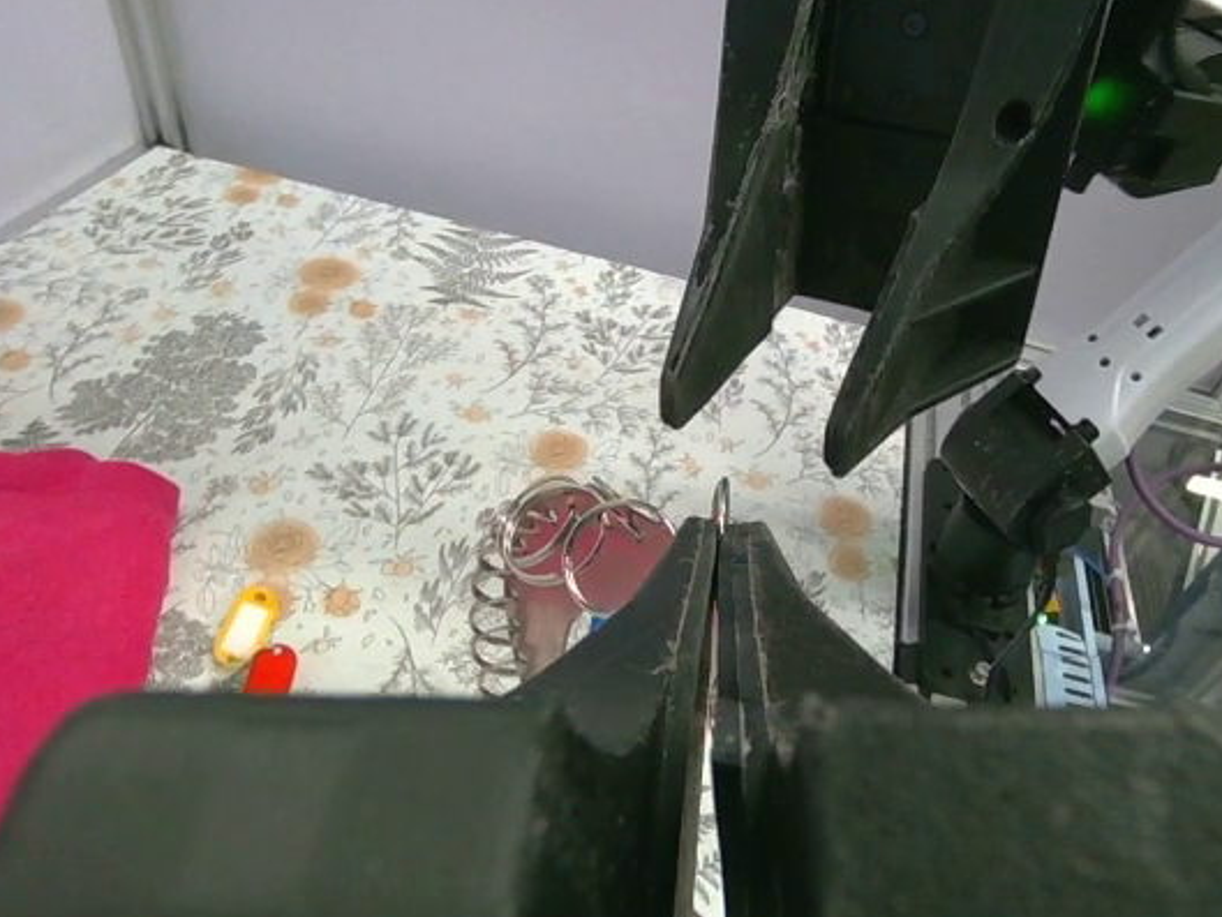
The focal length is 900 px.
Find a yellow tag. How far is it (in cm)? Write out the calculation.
Pixel: (250, 622)
Endpoints: (228, 665), (267, 586)
Apparent span = sqrt((267 - 228)^2 + (665 - 586)^2) = 88 px
True span: about 4.7 cm
Distance = focal length * true span / apparent span = 900 * 4.7 / 88 = 48.1 cm
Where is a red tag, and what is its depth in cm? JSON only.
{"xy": [271, 675], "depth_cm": 45.1}
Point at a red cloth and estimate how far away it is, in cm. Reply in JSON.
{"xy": [79, 525], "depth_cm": 47.0}
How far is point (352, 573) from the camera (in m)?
0.517
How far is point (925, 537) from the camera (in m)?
0.607
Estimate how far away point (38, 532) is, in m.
0.461
